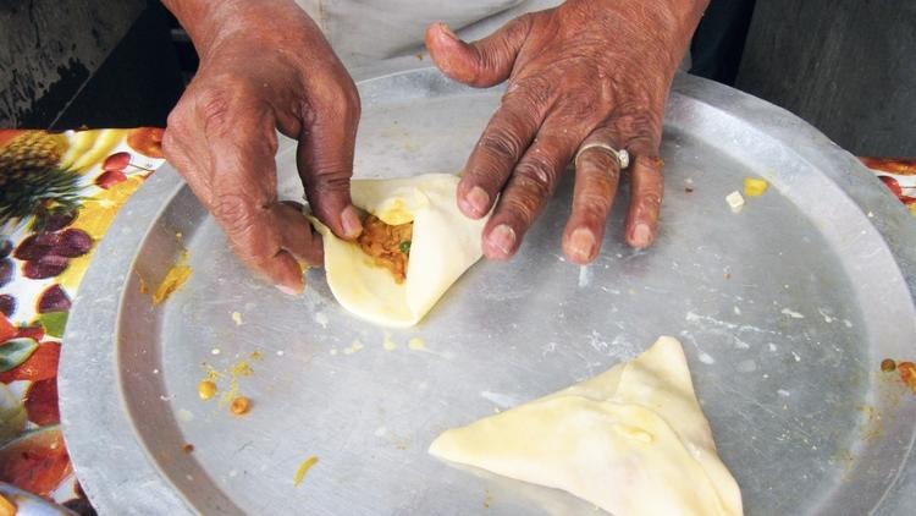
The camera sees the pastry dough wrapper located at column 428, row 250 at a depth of 46.1 centimeters.
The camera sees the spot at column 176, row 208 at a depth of 48.9 centimeters.
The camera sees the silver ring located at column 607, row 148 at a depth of 46.8 centimeters.
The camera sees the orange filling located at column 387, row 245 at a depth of 48.6 centimeters.
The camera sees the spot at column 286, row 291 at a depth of 46.1 centimeters.
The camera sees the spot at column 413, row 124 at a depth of 53.6 centimeters.
